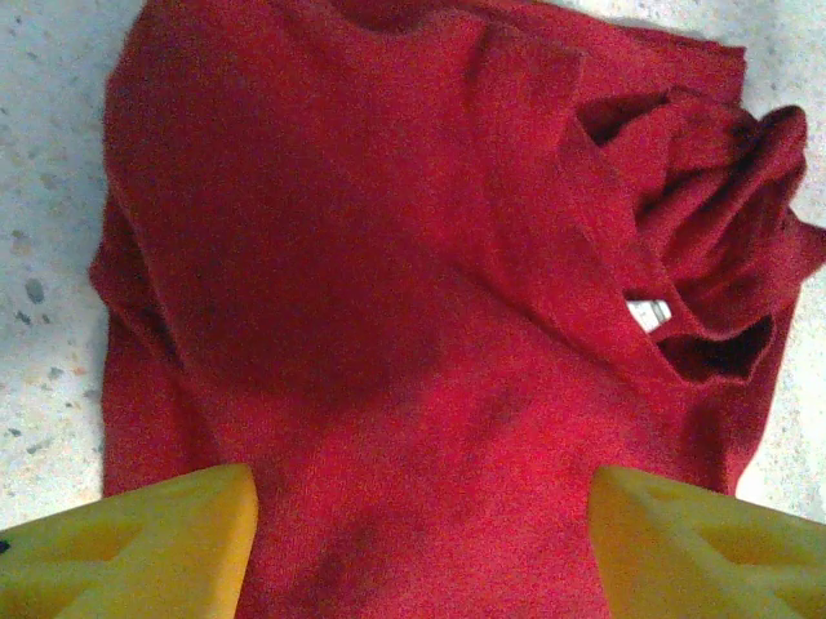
Operator: How far do you have to raise or lower the gripper, in its own frame, to point straight at the dark red cloth t-shirt located at 387,258 (meters)? Count down as positive.
Robot: -0.030
Operator: Relative to the gripper, how far over to the left or right is the small white tag located at 649,311 (meters)? Count left as positive.
Robot: -0.076
Operator: Estimate how much forward motion is left before the fingertips draw level with the small white tag located at 649,311. Report lengths in meters.
Robot: 0.081
Operator: How far across, left or right, is the dark red cloth t-shirt located at 387,258 from the jaws (meters)? Count left as positive.
Robot: 0.008
Operator: Estimate depth: the dark red cloth t-shirt located at 387,258. Report lengths in meters.
Robot: 0.117
